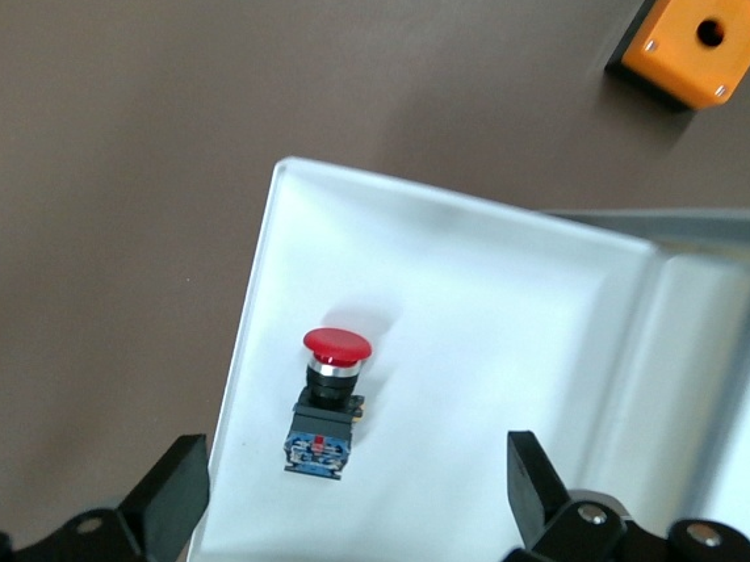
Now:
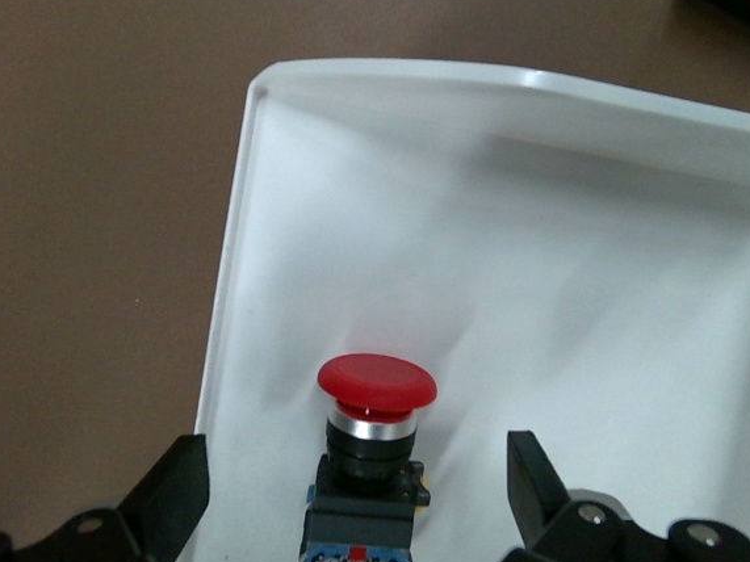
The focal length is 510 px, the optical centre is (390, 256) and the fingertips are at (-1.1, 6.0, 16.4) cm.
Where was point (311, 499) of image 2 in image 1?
[295, 408]
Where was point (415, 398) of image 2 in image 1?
[359, 354]
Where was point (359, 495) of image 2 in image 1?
[322, 407]
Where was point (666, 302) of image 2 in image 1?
[528, 310]
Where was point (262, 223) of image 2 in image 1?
[278, 247]
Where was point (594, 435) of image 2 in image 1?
[475, 386]
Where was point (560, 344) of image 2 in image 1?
[456, 333]
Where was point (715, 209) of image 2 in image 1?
[564, 255]
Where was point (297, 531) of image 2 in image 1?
[286, 425]
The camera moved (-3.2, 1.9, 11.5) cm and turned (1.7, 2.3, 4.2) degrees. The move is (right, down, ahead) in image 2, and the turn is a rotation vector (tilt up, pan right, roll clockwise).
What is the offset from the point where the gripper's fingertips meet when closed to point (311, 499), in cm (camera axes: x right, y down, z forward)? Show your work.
Match in image 1: (295, 408)
Lens distortion: small
Without the rotation = (295, 408) rotated by (-1.7, -2.3, -4.2) degrees = (285, 433)
Disparity in y = 433 - 499 = -66 px
Pixels from centre = 433 - 256 = 177 px
Depth = (focal length × move down - pixels from centre × move ahead) / disparity = (510 × 1.9 - 177 × 11.5) / (-66) = (969 - 2035.5) / (-66) = -1066.5 / (-66) = 16.2 cm
Right of the camera = (x - centre x) × depth / focal length = (311 - 390) × 16.2 / 510 = -2.5 cm
Down from the camera = (y - centre y) × depth / focal length = (499 - 256) × 16.2 / 510 = 7.7 cm
From the fingertips = (right, down, depth) - fingertips = (-2.5, 7.7, 16.2) - (-1.1, 6.0, 16.4) = (-1.4, 1.7, -0.2) cm
Between the fingers? maybe
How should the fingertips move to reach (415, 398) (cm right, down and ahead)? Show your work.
Match in image 1: (359, 354)
Lens distortion: small
Without the rotation = (359, 354) rotated by (-1.7, -2.3, -4.2) degrees = (346, 373)
Disparity in x = 346 - 415 = -69 px
Pixels from centre = 346 - 390 = -44 px
Depth = (focal length × move right - pixels from centre × move ahead) / disparity = (510 × (-3.2) - (-44) × 11.5) / (-69) = (-1632 - (-506)) / (-69) = -1126 / (-69) = 16.3 cm
Right of the camera = (x - centre x) × depth / focal length = (415 - 390) × 16.3 / 510 = 0.8 cm
Down from the camera = (y - centre y) × depth / focal length = (398 - 256) × 16.3 / 510 = 4.5 cm
From the fingertips = (right, down, depth) - fingertips = (0.8, 4.5, 16.3) - (-1.1, 6.0, 16.4) = (1.9, -1.5, -0.1) cm
Between the fingers? maybe
